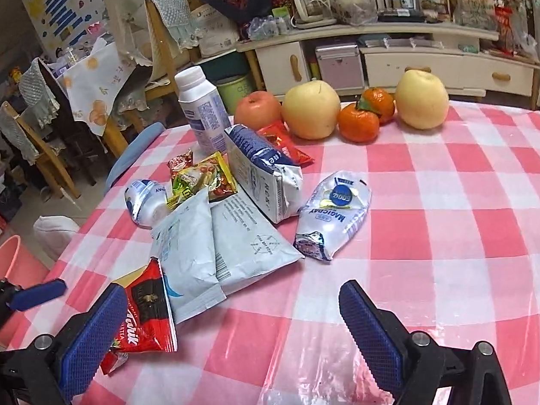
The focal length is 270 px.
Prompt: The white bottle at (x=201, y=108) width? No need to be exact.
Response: 6 cm

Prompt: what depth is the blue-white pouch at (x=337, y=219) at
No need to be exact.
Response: 21 cm

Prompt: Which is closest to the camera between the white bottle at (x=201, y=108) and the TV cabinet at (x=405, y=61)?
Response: the white bottle

